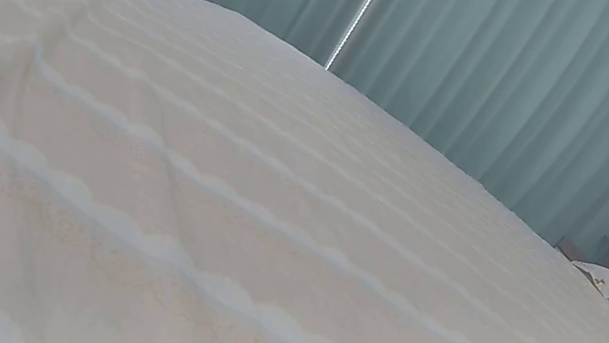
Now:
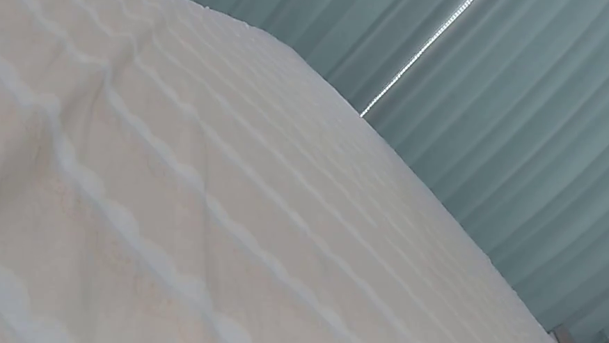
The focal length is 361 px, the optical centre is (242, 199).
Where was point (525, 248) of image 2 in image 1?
[514, 169]
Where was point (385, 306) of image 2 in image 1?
[390, 239]
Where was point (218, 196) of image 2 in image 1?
[181, 150]
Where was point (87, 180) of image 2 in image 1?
[22, 152]
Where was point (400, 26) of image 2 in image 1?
out of view
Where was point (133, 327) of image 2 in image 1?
[94, 302]
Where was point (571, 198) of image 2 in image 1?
[549, 111]
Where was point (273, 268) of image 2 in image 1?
[257, 214]
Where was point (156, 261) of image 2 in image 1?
[114, 224]
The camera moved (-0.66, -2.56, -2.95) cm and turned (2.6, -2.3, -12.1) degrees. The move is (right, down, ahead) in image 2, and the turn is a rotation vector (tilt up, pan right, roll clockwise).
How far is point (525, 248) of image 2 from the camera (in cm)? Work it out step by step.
In image 1: (514, 169)
Lens distortion: too large to triangulate
Estimated depth ~ 126.9 cm
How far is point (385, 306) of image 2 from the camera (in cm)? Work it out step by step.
In image 1: (390, 239)
Lens distortion: too large to triangulate
Estimated depth ~ 31.5 cm
